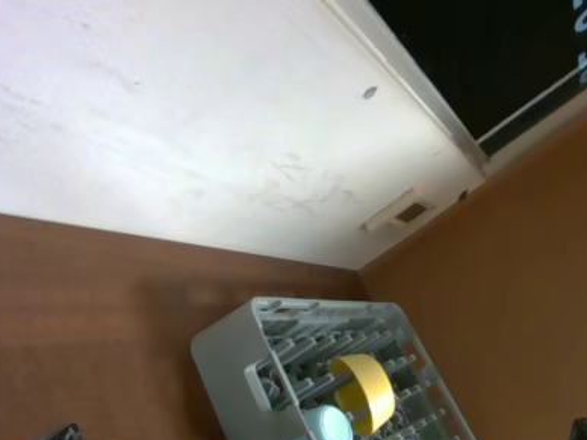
- How wide do my fingers need to spread to hold the bowl? Reply in plain English.
- Best guess: 7.9 cm.
- Out of the rack and the bowl, which one is the farther away? Reply in plain English.
- It would be the bowl.
